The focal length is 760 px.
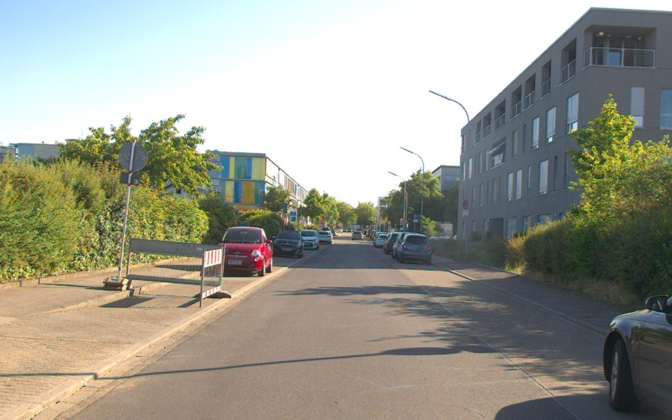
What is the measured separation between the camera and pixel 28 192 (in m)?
15.7

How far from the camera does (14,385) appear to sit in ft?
23.5

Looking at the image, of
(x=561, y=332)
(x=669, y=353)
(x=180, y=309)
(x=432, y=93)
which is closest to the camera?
(x=669, y=353)

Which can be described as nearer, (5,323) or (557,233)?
(5,323)

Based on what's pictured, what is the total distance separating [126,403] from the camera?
266 inches

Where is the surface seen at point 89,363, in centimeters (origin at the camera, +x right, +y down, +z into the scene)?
(-265, 158, 829)

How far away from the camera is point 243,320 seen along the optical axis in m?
12.8

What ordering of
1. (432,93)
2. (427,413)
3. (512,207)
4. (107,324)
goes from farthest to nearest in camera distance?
(512,207) → (432,93) → (107,324) → (427,413)

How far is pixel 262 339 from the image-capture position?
10.9 meters

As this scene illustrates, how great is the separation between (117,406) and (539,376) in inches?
175

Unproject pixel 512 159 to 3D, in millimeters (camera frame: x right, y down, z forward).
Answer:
(16268, -4486, 69536)

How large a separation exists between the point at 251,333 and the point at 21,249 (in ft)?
21.6

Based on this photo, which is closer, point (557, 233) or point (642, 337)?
point (642, 337)

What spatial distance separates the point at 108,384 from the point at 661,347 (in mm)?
5180

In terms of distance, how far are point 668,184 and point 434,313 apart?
7.27 meters

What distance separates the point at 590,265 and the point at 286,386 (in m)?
15.5

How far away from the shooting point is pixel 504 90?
73.7 meters

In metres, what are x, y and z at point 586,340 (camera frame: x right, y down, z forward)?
(3.96, 1.96, 11.78)

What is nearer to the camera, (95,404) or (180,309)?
(95,404)

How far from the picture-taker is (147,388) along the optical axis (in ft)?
24.2

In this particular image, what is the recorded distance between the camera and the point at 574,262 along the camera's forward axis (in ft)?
72.3

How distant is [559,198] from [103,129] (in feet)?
108

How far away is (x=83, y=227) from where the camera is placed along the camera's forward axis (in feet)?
60.8
